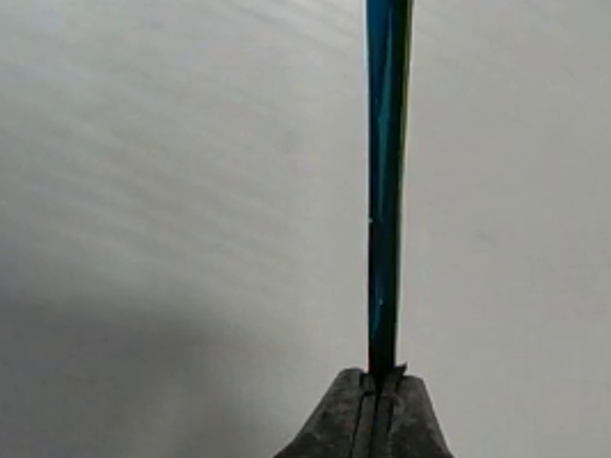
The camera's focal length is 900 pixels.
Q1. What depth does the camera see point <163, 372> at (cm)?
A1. ~20.9cm.

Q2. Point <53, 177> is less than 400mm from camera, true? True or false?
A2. True.

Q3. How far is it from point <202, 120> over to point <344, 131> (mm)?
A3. ~32mm.

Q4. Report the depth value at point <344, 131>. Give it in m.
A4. ~0.206m.

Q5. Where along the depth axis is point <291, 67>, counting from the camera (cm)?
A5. ~19.9cm.

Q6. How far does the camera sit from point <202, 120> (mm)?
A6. ~197mm.

